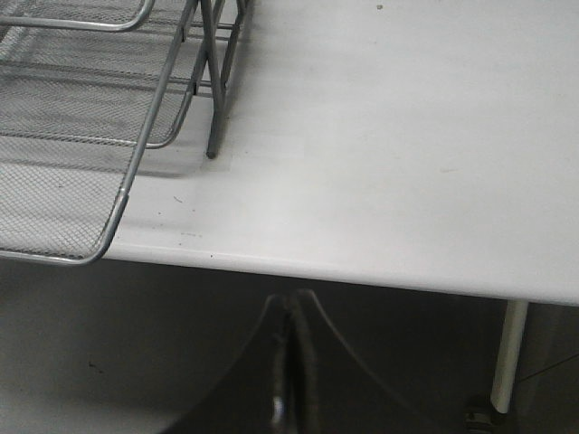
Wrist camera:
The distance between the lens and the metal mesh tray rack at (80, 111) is 48.5 cm.
